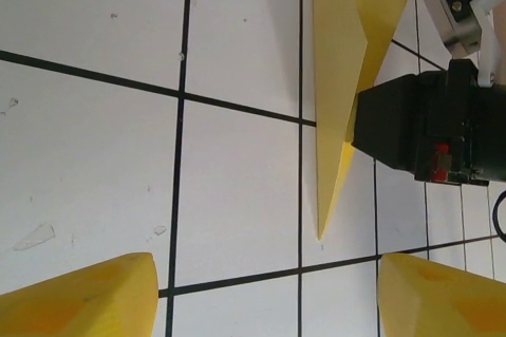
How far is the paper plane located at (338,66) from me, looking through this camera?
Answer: The depth is 0.292 m.
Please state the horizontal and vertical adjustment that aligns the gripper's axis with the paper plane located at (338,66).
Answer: Go 0.052 m to the right and 0.023 m down.
